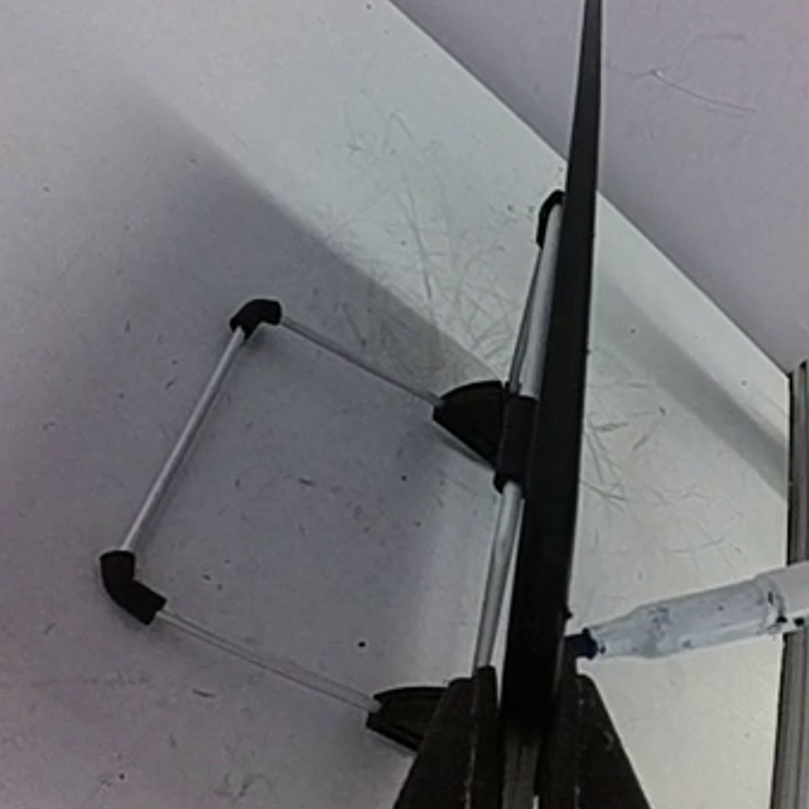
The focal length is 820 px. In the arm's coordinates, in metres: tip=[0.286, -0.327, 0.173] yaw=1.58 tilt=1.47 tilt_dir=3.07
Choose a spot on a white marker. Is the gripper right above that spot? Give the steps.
White marker: pixel (779, 601)
Spot straight below the gripper: below the picture
Error right in the picture ~ 0.029 m
Error up in the picture ~ 0.016 m
Picture right, in the arm's axes = (cos(yaw), sin(yaw)) = (cos(1.58), sin(1.58)) = (-0.009, 1.000)
Picture up, in the arm's axes = (-sin(yaw), cos(yaw)) = (-1.000, -0.009)
Move = error right * picture right + error up * picture up = 0.029 * (-0.009, 1.000) + 0.016 * (-1.000, -0.009) = (-0.016, 0.029) m
New position = tip + move = (0.286, -0.327) + (-0.016, 0.029) = (0.270, -0.298) m
Distance to move = sqrt((-0.016)**2 + 0.029**2) = 0.033 m
Lined up (within 0.02 m)? 0.033 >= 0.02, so no
